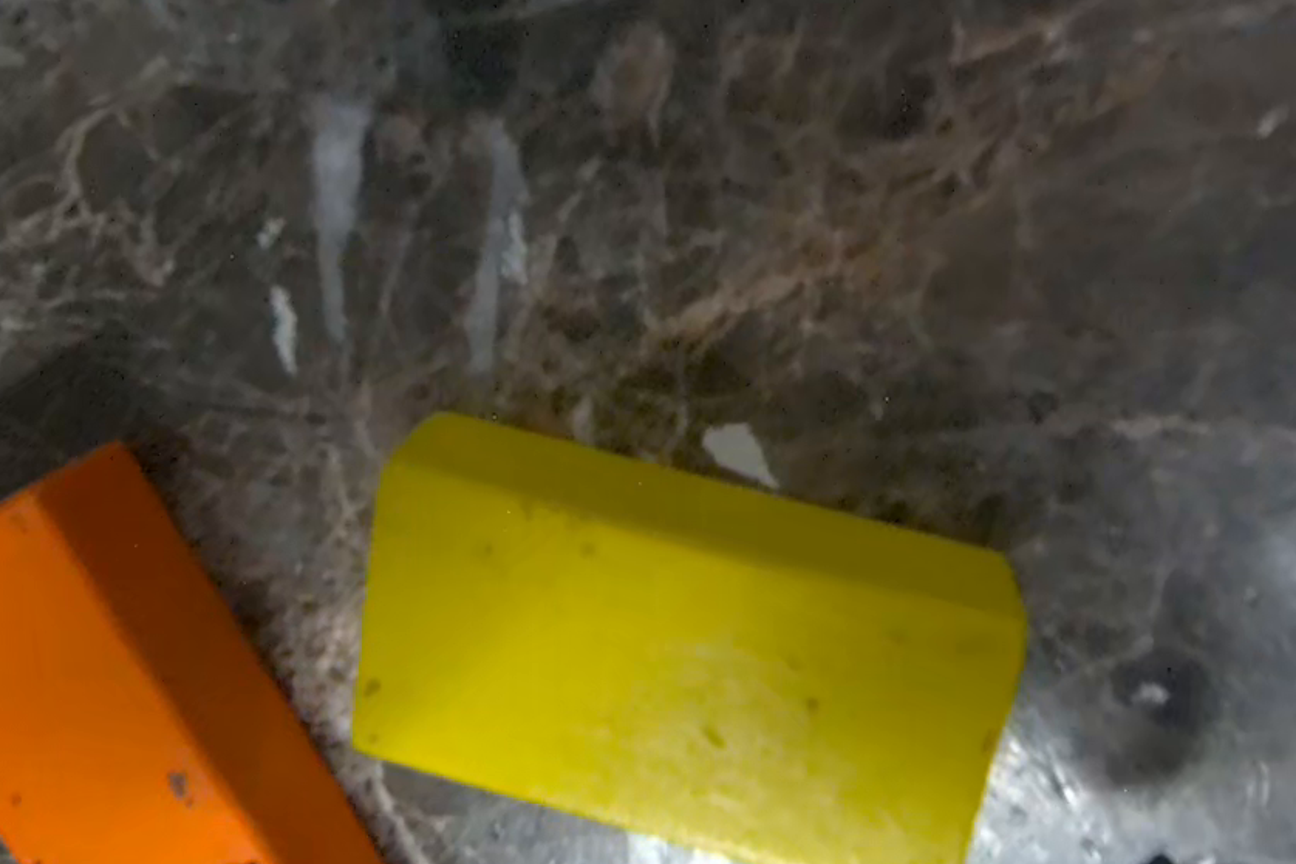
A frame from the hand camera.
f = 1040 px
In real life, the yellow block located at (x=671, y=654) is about 5.9 centimeters long.
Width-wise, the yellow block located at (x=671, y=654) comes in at 3.2 centimeters.
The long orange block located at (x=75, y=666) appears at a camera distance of 10.7 centimeters.
